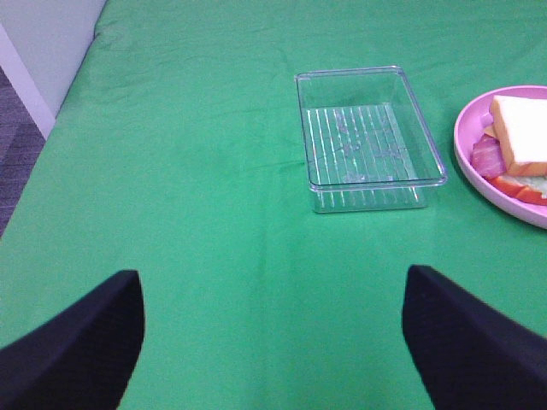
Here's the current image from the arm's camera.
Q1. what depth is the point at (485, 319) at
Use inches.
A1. approx. 3.5 inches

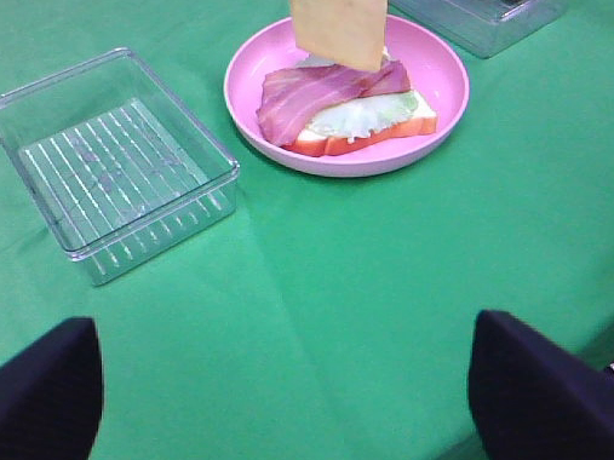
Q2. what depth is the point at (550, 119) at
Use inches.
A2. approx. 20.6 inches

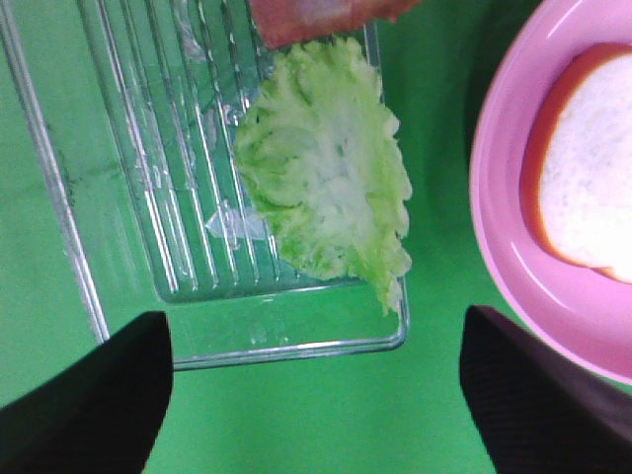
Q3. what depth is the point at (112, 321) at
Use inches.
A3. approx. 10.3 inches

